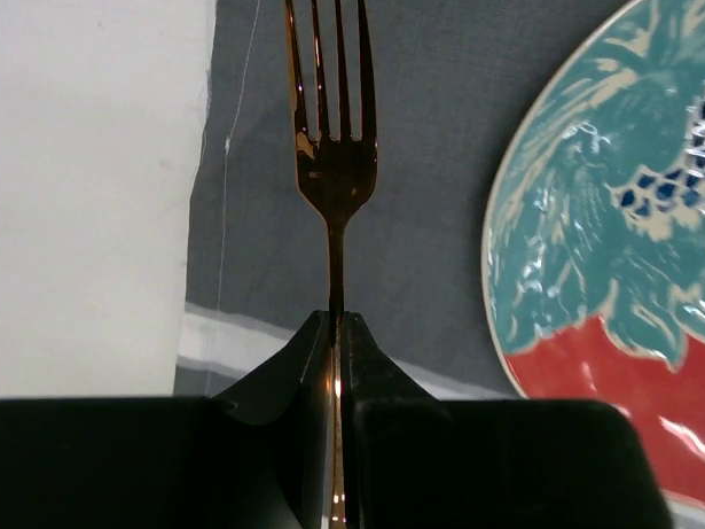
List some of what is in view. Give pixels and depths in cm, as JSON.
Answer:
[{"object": "plate", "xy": [625, 219], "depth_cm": 17.9}, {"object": "dark grey cloth", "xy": [441, 127], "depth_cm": 19.4}, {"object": "copper fork", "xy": [335, 174], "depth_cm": 13.9}]

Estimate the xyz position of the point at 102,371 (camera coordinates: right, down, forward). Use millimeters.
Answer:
(-164, 70, 292)

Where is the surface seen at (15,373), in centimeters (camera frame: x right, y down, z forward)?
(-24.1, 7.8, 31.6)

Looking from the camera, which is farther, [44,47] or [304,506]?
[44,47]

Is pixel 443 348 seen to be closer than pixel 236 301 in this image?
Yes

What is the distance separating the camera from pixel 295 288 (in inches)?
9.20

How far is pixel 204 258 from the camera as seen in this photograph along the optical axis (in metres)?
0.24

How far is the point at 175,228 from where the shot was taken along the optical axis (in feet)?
0.81

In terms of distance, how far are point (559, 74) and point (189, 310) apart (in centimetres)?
21.5

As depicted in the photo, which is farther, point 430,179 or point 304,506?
point 430,179

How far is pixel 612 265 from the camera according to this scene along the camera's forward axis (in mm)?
184

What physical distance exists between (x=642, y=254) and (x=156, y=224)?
0.783 feet

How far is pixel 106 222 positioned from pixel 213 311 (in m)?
0.08

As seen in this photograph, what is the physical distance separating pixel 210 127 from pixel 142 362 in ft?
0.50

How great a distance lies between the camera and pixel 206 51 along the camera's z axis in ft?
0.71

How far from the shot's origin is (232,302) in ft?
0.81

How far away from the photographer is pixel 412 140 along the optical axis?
19.9cm

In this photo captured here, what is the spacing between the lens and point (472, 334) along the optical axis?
0.21 m
